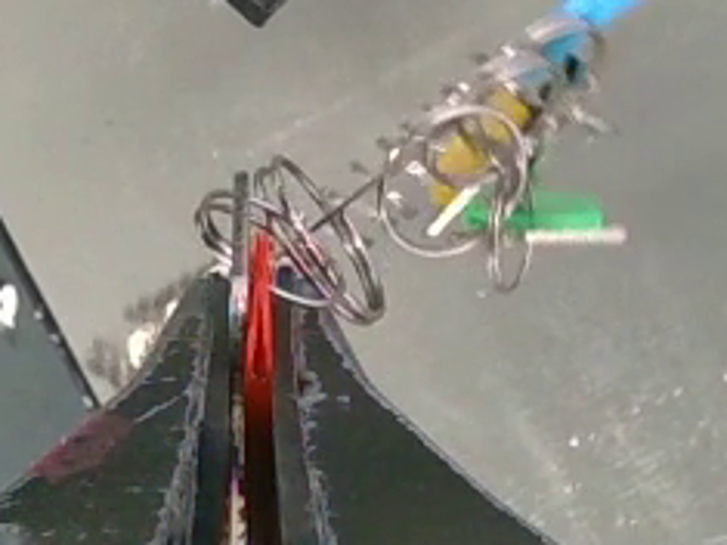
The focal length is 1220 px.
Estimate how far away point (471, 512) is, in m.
0.079
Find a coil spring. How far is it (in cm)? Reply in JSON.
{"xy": [465, 153], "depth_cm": 38.5}
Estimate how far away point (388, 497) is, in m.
0.082
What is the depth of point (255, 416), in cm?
10.3
